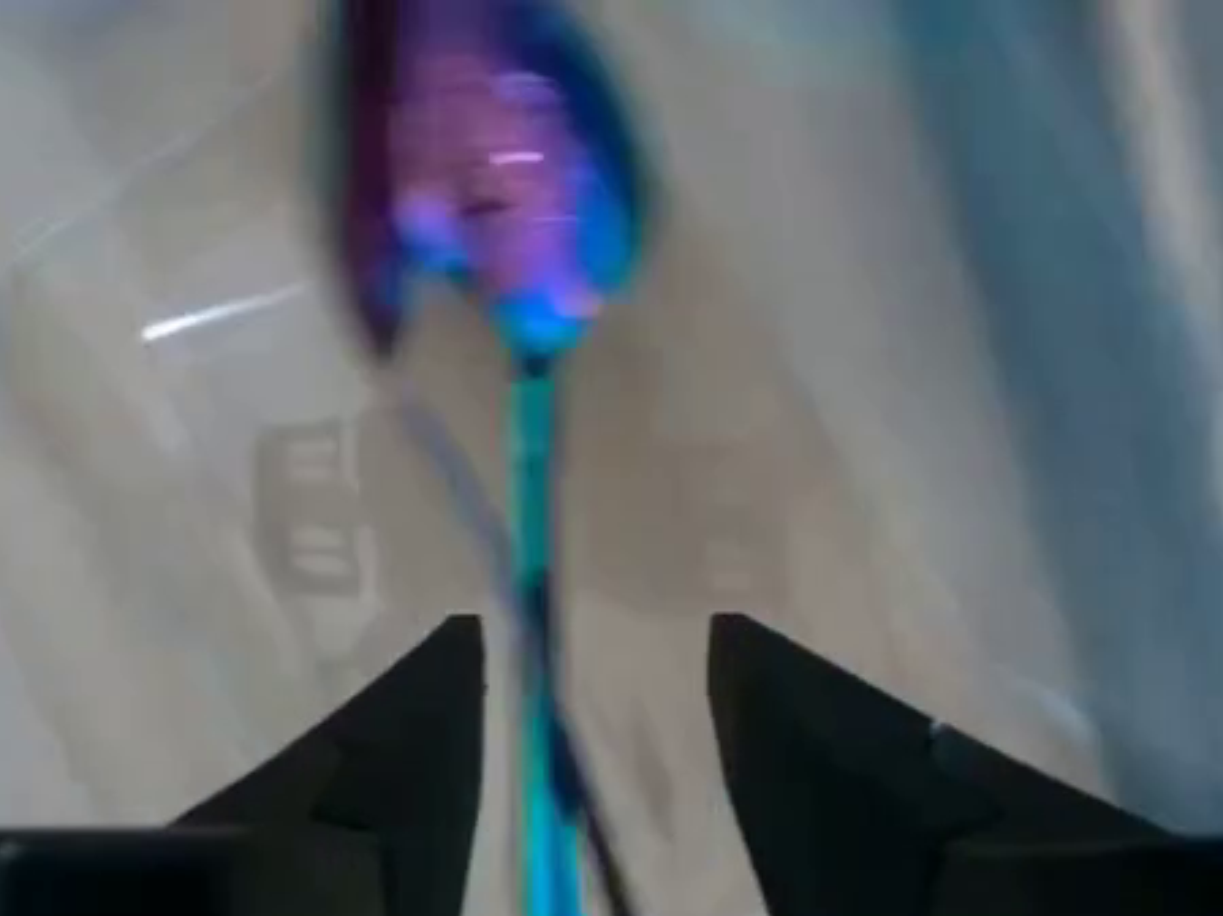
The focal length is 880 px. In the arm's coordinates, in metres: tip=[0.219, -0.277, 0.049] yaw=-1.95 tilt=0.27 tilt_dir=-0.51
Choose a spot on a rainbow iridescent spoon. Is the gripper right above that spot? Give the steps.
Rainbow iridescent spoon: pixel (487, 161)
Where the gripper would land: (575, 569)
Gap right in the picture ≈ -0.016 m
Gap up in the picture ≈ 0.065 m
Picture right, in the arm's axes = (cos(yaw), sin(yaw)) = (cos(-1.95), sin(-1.95)) = (-0.370, -0.929)
Picture up, in the arm's axes = (-sin(yaw), cos(yaw)) = (0.929, -0.370)
Move = gap right × picture right + gap up × picture up = -0.016 × (-0.370, -0.929) + 0.065 × (0.929, -0.370) = (0.066, -0.009) m
New position = tip + move = (0.219, -0.277) + (0.066, -0.009) = (0.285, -0.286) m
Length of the move = √(0.066² + (-0.009)²) = 0.067 m
Lined up (within 0.02 m)? 0.067 ≥ 0.02, so no
